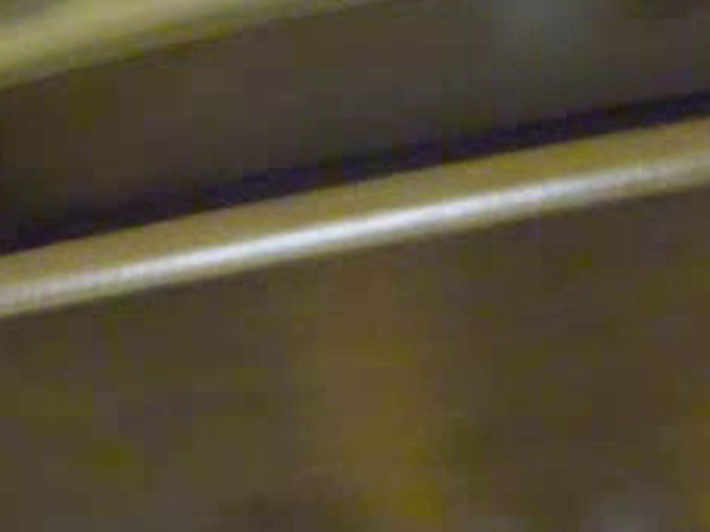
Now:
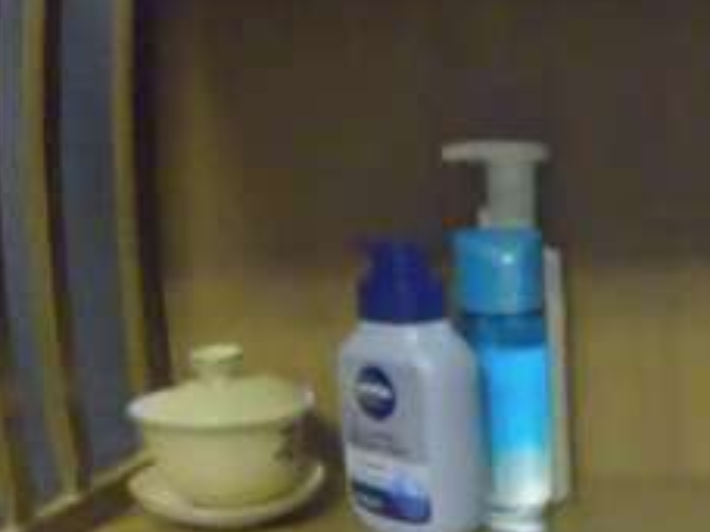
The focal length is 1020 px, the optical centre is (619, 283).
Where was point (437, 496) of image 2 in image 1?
out of view
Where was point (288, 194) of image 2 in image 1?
out of view
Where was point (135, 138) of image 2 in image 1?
out of view
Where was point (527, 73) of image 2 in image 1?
out of view
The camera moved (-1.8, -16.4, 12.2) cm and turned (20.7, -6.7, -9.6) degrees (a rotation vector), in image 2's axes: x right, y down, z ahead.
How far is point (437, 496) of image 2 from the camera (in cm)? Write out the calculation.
Same point in image 1: out of view, so can't triangulate
Depth by eye ~ 38.6 cm
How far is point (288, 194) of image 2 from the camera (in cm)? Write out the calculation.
Same point in image 1: out of view, so can't triangulate
Depth by eye ~ 47.8 cm
